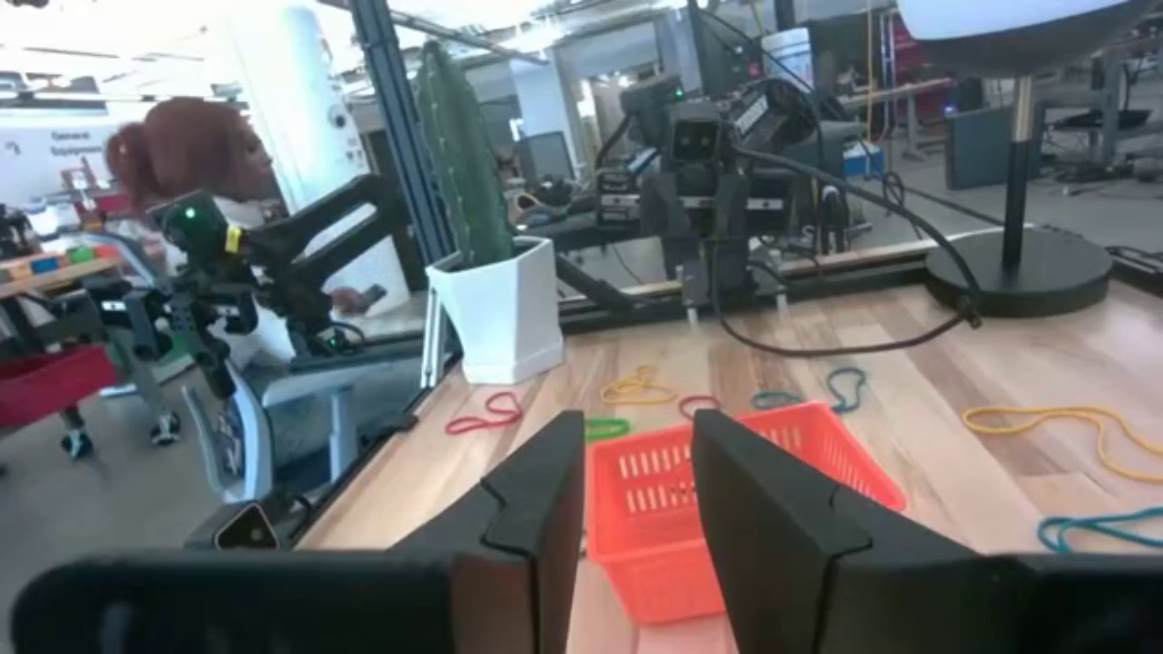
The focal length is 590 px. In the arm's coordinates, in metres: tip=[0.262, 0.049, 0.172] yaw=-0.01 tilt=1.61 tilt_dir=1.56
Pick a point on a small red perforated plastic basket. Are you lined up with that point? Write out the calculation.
Small red perforated plastic basket: pixel (644, 527)
Where the gripper would land if it went straight down: below the image
Gap right in the image ≈ -0.005 m
Gap up in the image ≈ 0.223 m
Image right, in the arm's axes = (cos(yaw), sin(yaw)) = (cos(-0.01), sin(-0.01)) = (1.000, -0.010)
Image up, in the arm's axes = (-sin(yaw), cos(yaw)) = (0.010, 1.000)
Move = gap right * image right + gap up * image up = -0.005 * (1.000, -0.010) + 0.223 * (0.010, 1.000) = (-0.003, 0.223) m
New position = tip + move = (0.262, 0.049) + (-0.003, 0.223) = (0.259, 0.272) m
Length of the move = sqrt((-0.003)^2 + 0.223^2) = 0.223 m
Lined up (within 0.02 m)? 0.223 >= 0.02, so no
